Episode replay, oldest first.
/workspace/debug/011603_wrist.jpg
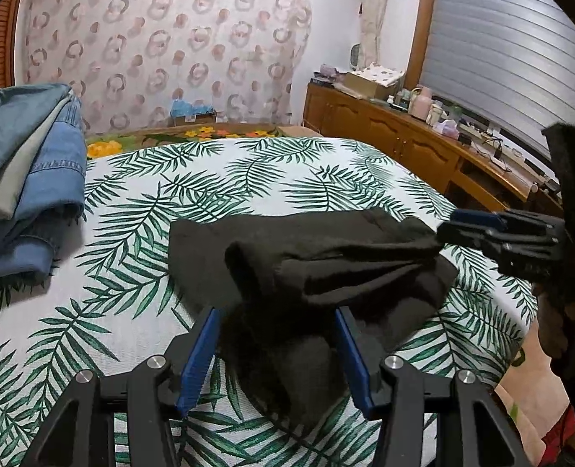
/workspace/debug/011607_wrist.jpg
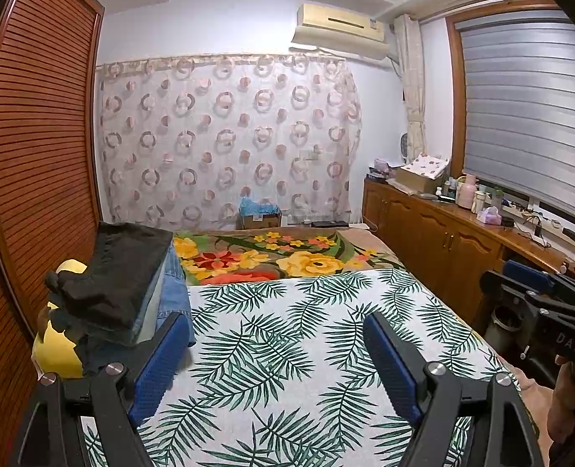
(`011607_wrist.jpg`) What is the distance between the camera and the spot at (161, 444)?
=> about 0.194 metres
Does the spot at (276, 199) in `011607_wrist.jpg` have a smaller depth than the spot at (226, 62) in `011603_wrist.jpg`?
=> no
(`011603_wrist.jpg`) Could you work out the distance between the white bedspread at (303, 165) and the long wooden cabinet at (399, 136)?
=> about 1.312 metres
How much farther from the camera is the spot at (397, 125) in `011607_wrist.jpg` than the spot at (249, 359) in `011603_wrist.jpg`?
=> 2.083 metres
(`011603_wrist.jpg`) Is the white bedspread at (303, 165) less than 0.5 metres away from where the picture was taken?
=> yes
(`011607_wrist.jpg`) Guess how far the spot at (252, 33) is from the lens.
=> about 1.698 metres
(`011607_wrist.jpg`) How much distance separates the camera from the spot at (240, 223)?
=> about 2.121 metres
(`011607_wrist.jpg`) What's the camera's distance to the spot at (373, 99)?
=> about 2.095 metres
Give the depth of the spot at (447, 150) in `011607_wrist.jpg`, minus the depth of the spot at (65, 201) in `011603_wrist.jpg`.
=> 1.587 metres
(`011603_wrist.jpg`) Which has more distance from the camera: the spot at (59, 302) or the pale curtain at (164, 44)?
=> the pale curtain at (164, 44)
